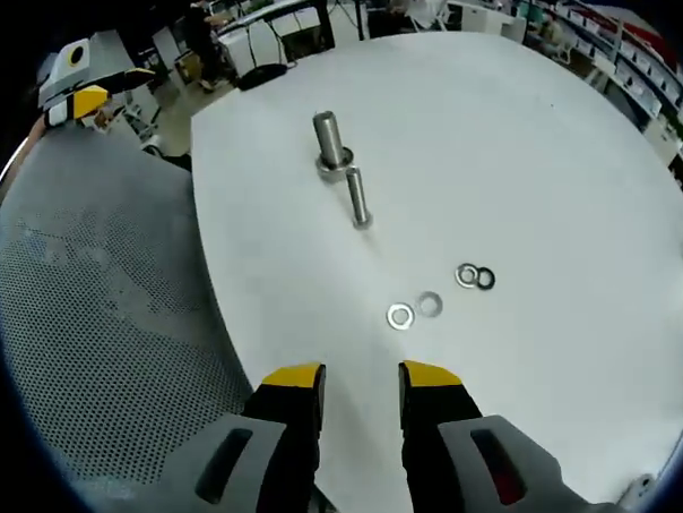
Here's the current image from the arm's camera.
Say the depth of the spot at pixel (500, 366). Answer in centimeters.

13.2

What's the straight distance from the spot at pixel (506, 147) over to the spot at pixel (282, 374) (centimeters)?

31.1

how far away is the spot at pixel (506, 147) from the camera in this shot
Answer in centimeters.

21.4

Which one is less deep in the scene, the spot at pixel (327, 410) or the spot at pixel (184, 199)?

spot at pixel (327, 410)

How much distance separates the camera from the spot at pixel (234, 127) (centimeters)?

32.7

